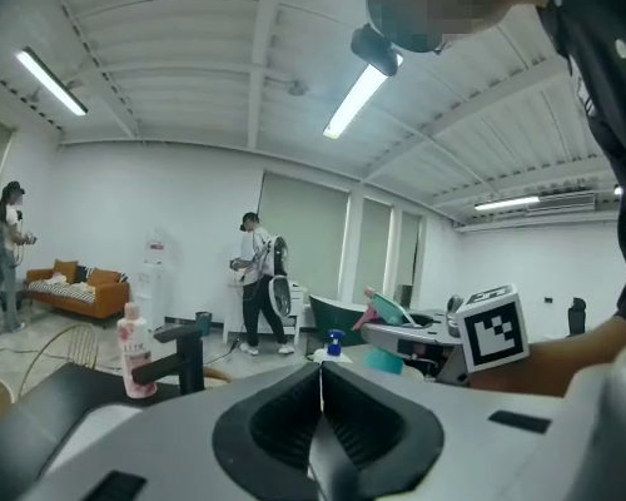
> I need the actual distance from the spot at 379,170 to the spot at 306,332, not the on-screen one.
2.74 metres.
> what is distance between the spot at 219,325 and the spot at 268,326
0.78 metres.
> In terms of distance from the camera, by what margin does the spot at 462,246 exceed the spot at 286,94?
2.30 metres.
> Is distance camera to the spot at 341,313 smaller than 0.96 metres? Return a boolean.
False
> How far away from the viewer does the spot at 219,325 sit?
2.45 metres.
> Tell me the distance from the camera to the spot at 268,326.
2.33 metres.
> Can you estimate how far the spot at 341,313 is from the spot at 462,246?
3.91 metres.
